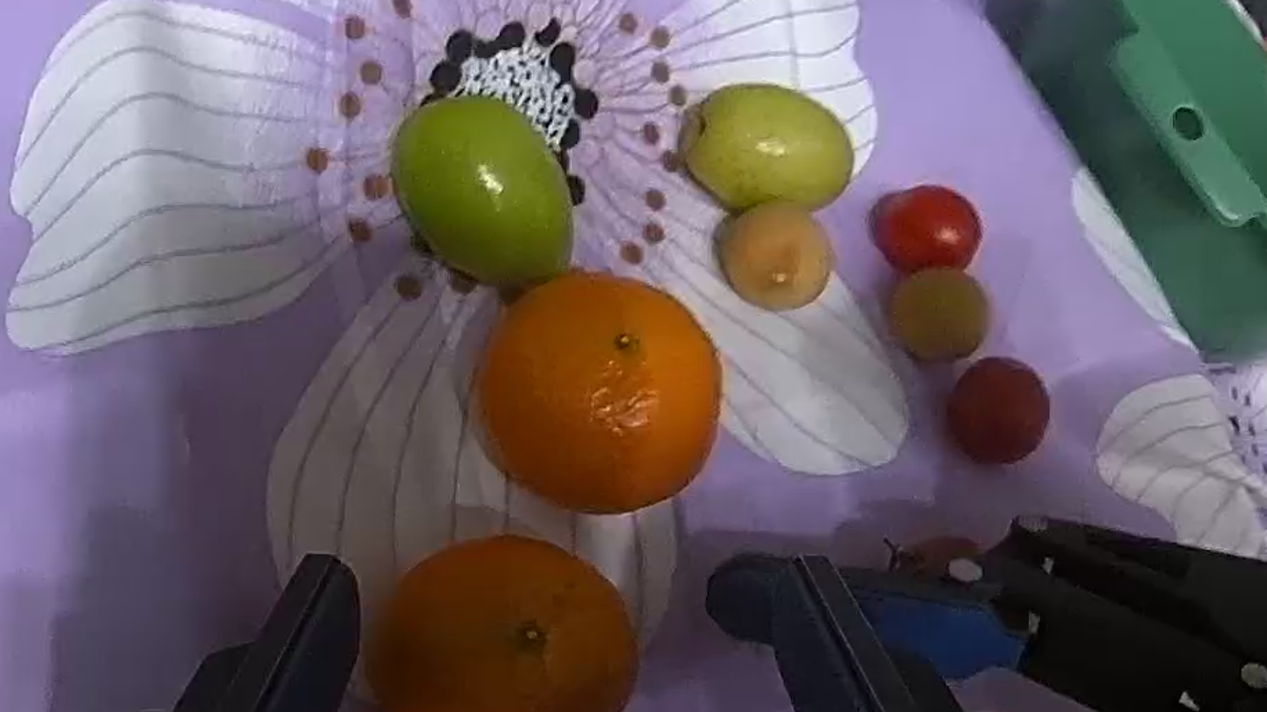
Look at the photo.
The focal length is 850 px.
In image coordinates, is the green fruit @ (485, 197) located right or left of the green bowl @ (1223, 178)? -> left
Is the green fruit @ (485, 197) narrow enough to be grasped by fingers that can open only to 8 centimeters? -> yes
